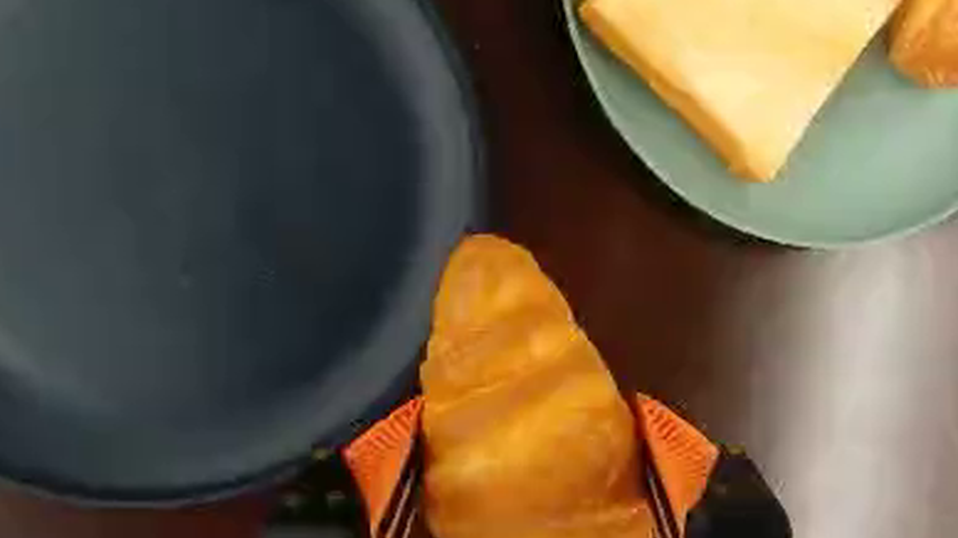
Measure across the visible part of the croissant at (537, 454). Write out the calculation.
Actual size ≈ 5.7 cm
Opposite edges: (429, 458), (638, 452)
Size in the image = √((638 - 429)² + (458 - 452)²) = 209 px
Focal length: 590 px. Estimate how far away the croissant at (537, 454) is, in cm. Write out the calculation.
Distance = focal length · actual size / size in the image = 590 · 5.7 / 209 = 16.1 cm
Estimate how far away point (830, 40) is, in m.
0.256
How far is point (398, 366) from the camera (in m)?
0.246
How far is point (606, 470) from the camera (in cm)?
15.8
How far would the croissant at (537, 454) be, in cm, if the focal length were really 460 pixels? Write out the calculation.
Distance = focal length · actual size / size in the image = 460 · 5.7 / 209 = 12.5 cm
